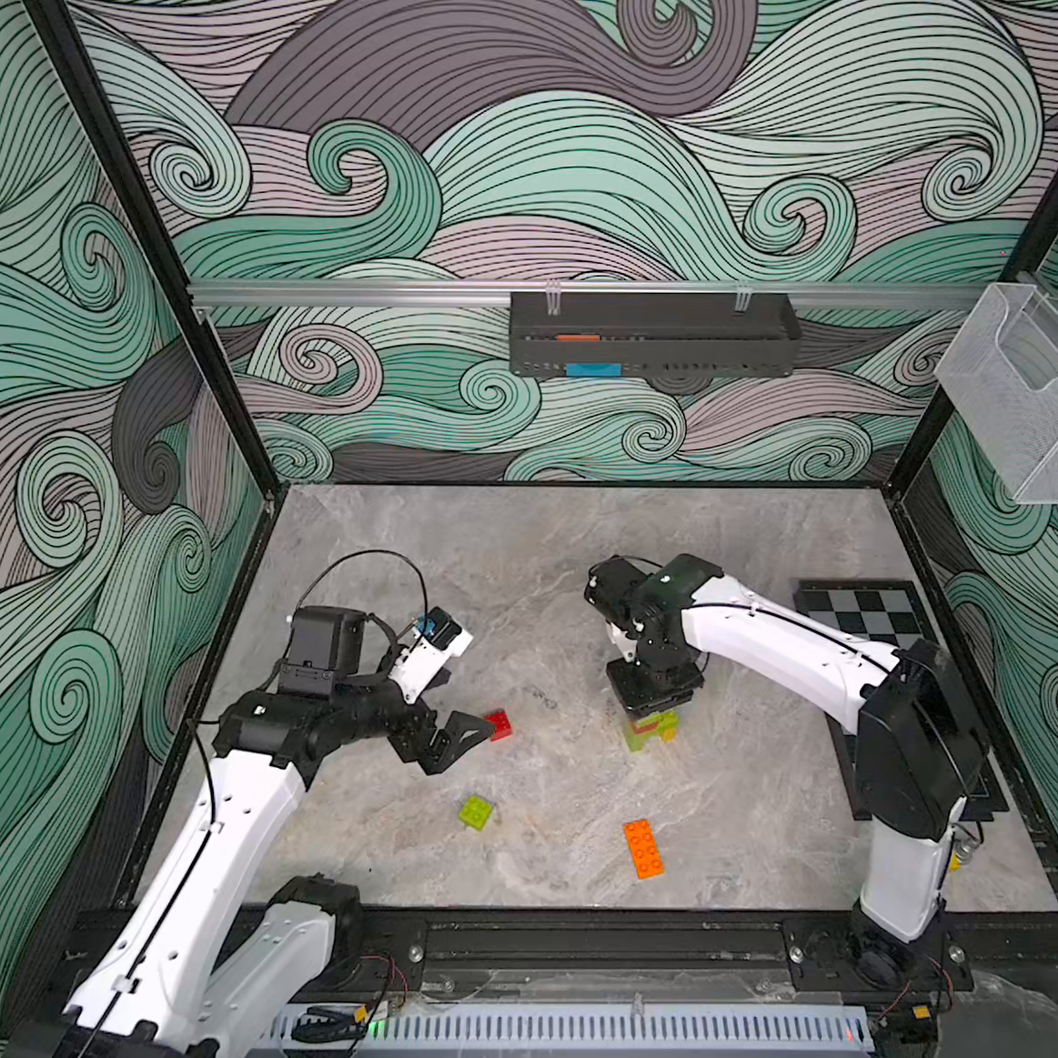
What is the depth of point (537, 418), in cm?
117.7
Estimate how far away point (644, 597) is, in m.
0.64
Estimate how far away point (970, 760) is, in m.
0.51
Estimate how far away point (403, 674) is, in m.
0.67
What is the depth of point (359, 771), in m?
0.89
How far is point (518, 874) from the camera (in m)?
0.81
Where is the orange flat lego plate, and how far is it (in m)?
(640, 838), 0.829 m
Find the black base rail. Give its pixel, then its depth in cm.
(390, 945), 75.3 cm
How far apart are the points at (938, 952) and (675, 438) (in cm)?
82.7
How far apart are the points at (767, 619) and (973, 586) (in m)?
0.70
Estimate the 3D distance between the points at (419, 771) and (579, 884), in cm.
25.5
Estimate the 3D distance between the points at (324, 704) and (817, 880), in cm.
63.5
